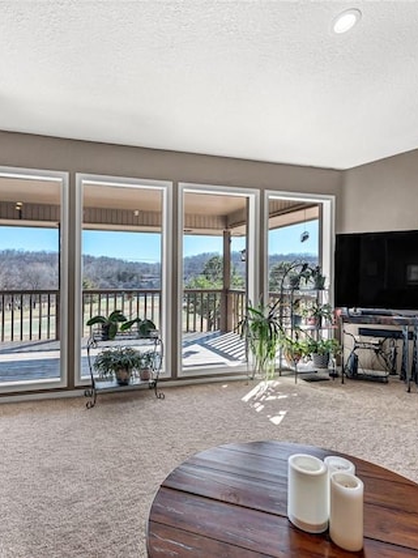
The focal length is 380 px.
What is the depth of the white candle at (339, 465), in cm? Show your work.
Edge pixels: (324, 463), (355, 466)
Real size ≈ 9.8 cm
Apparent size = √((355 − 324)² + (466 − 463)²) = 31 px
Distance = focal length × real size / apparent size = 380 × 9.8 / 31 = 120.1 cm
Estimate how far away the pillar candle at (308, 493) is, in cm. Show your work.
Edge pixels: (308, 454), (308, 533)
Real size ≈ 22.4 cm
Apparent size = 533 − 454 = 79 px
Distance = focal length × real size / apparent size = 380 × 22.4 / 79 = 107.7 cm
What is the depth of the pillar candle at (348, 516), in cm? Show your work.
Edge pixels: (347, 472), (346, 551)
Real size ≈ 21.1 cm
Apparent size = √((347 − 346)² + (551 − 472)²) = 79 px
Distance = focal length × real size / apparent size = 380 × 21.1 / 79 = 101.5 cm
